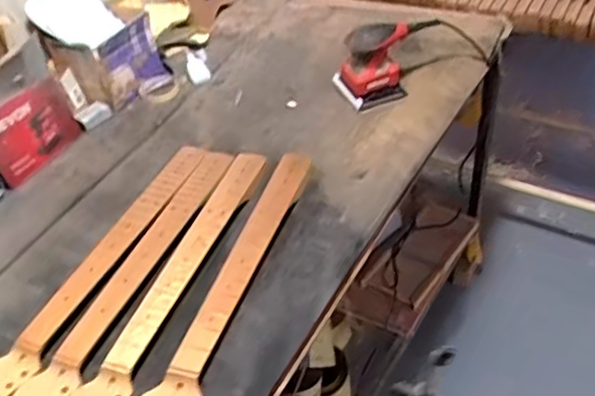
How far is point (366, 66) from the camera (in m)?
1.10
